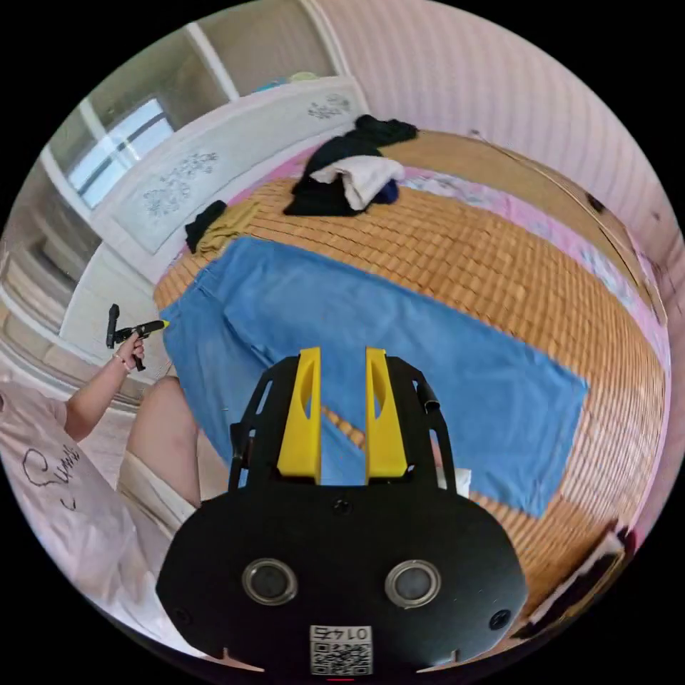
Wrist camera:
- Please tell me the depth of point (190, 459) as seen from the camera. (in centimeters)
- 32.0cm
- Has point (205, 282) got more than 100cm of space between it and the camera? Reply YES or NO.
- NO
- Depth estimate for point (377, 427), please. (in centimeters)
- 7.1cm
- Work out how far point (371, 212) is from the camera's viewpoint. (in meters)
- 0.437m
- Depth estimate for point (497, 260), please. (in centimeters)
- 30.6cm
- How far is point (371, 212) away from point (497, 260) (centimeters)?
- 32.2cm
